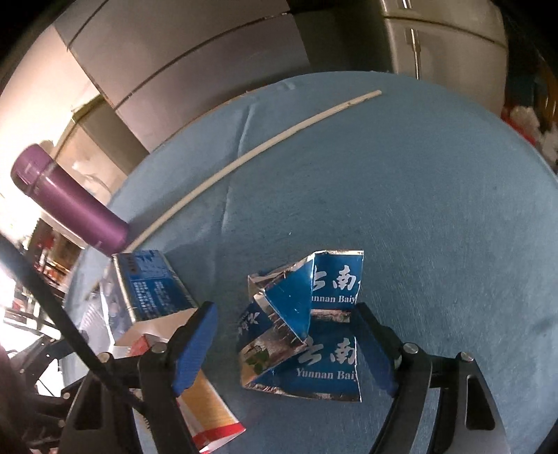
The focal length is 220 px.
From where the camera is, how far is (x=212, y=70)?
1.257 feet

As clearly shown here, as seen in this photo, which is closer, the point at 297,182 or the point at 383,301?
the point at 383,301

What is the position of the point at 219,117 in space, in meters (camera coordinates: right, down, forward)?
(-0.125, -0.256, 0.361)

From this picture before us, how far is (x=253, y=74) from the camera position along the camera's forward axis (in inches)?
16.19

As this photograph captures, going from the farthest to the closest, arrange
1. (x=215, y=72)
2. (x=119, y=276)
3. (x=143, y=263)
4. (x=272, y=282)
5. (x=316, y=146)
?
(x=215, y=72) > (x=316, y=146) > (x=143, y=263) > (x=119, y=276) > (x=272, y=282)

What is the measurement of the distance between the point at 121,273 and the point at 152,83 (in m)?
0.561

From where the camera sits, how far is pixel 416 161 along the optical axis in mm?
165

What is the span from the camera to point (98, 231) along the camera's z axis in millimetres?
221

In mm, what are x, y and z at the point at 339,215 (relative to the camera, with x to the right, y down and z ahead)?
(45, -24, 165)

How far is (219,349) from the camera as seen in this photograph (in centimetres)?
14.3

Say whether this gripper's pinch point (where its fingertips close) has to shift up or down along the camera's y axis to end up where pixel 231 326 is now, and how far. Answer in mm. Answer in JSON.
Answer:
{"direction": "down", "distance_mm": 23}

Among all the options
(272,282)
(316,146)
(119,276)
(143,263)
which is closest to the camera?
(272,282)

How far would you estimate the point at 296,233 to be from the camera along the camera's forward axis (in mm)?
170

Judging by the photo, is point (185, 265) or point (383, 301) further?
point (185, 265)

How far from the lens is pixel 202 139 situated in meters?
0.330

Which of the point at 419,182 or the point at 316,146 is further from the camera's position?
the point at 316,146

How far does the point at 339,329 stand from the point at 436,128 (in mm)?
249

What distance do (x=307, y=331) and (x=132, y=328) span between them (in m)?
0.121

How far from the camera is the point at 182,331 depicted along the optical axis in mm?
82

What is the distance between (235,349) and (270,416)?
0.056m

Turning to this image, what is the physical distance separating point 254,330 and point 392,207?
5.34 inches

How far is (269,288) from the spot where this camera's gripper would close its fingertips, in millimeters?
23

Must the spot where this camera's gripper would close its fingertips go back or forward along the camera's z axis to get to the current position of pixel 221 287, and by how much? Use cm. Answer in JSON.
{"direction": "forward", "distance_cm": 3.9}

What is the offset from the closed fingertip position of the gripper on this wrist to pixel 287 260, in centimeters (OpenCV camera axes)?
(0.3, -2.6, 3.2)

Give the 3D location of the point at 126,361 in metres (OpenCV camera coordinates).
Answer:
(-0.064, 0.048, 0.062)

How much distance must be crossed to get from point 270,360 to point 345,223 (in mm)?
111

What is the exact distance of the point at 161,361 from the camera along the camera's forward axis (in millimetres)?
62
